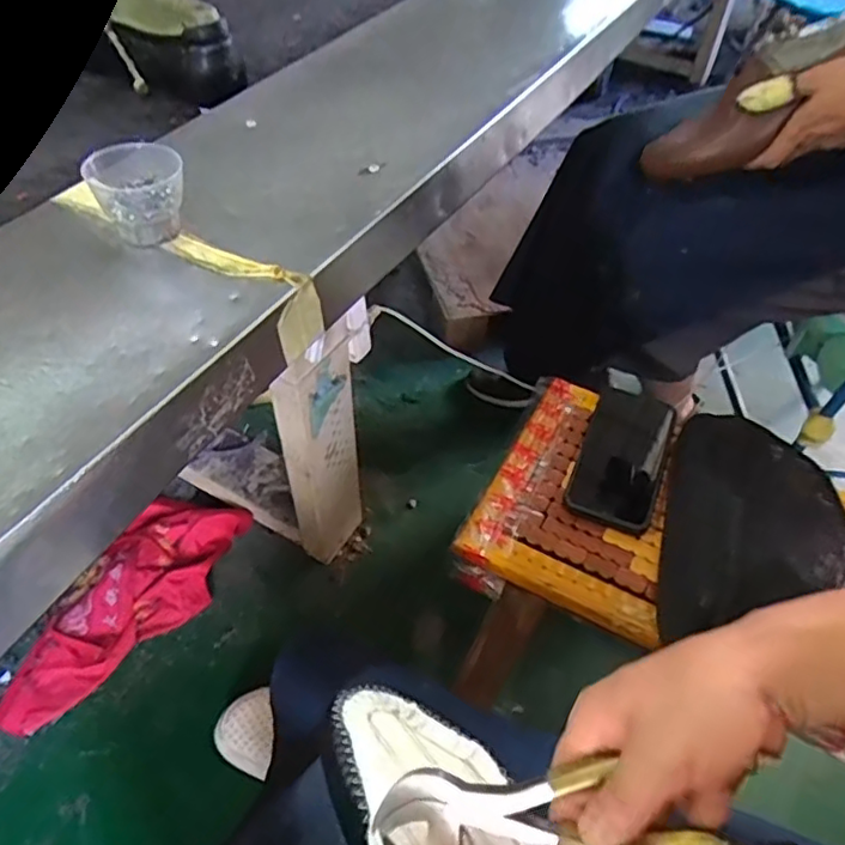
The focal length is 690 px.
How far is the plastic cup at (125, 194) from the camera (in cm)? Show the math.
Opposite edges: (134, 141), (135, 246)
True size ≈ 7.5 cm
Apparent size = √((135 − 134)² + (246 − 141)²) = 105 px
Depth = focal length × true size ÷ apparent size = 690 × 7.5 ÷ 105 = 49.3 cm
